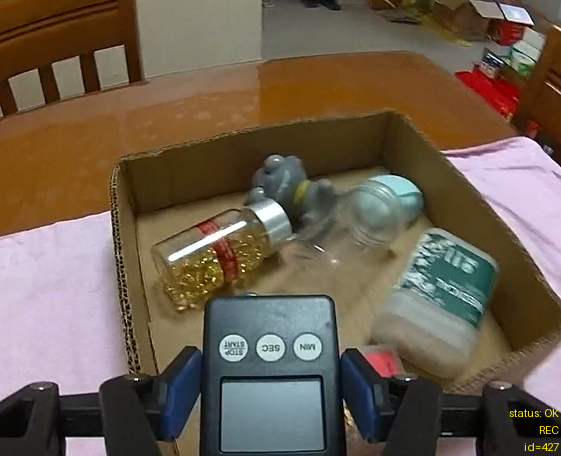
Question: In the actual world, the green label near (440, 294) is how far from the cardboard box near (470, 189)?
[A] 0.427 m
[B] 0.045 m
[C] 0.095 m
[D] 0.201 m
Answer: [C] 0.095 m

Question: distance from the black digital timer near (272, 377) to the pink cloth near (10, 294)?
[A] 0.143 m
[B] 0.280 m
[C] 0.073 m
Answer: [B] 0.280 m

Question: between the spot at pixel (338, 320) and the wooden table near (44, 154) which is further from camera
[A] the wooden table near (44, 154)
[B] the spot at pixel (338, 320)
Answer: [A] the wooden table near (44, 154)

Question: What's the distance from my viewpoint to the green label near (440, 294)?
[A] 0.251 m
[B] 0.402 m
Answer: [A] 0.251 m

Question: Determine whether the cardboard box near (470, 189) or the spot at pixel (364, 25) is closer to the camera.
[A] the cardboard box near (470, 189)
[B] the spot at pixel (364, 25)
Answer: [A] the cardboard box near (470, 189)

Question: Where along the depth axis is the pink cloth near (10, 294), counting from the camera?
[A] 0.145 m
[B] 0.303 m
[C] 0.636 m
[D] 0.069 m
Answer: [B] 0.303 m

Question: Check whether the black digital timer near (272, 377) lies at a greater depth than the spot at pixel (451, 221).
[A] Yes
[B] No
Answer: [B] No

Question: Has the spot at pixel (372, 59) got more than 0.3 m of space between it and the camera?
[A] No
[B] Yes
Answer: [B] Yes

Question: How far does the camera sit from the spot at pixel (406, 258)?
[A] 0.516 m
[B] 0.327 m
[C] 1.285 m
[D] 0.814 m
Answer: [B] 0.327 m

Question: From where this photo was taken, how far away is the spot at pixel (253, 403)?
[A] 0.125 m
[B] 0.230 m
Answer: [A] 0.125 m

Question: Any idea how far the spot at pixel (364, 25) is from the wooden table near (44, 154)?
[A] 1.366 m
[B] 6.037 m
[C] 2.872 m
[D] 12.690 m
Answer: [C] 2.872 m

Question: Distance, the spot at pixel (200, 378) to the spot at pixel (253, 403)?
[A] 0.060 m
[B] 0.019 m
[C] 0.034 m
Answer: [B] 0.019 m

